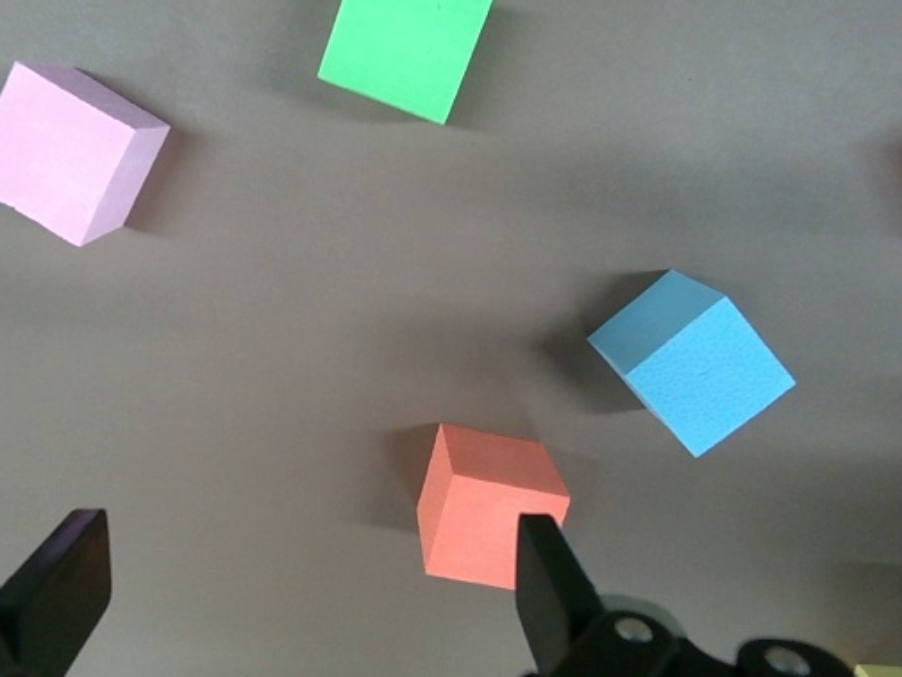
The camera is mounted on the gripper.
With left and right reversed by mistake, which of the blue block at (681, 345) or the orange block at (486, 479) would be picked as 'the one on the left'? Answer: The blue block.
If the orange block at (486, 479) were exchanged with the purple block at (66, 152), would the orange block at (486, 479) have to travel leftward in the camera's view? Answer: Yes.
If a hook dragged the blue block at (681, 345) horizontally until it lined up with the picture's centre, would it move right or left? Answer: Left.
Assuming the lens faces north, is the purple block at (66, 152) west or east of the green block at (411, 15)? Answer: West.
